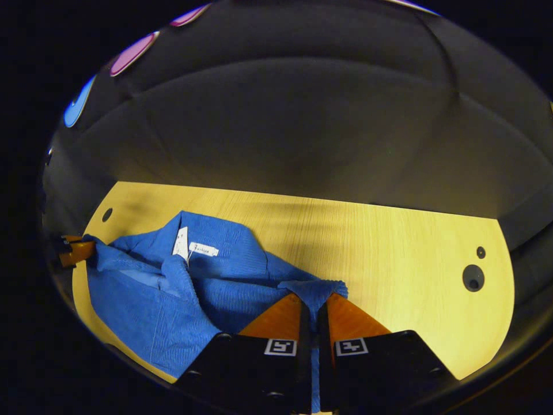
So how far away from us is the point at (170, 242) in this picture, in millimeters?
=> I'd say 274 mm.
So how far away from us is the point at (205, 220) in this picture, in millimeters?
=> I'd say 289 mm.
So how far away from us is the point at (379, 197) in this picture, in millimeters?
=> I'd say 243 mm.
So how far away from us is the point at (276, 72) in this picture, in millimeters?
=> I'd say 118 mm.
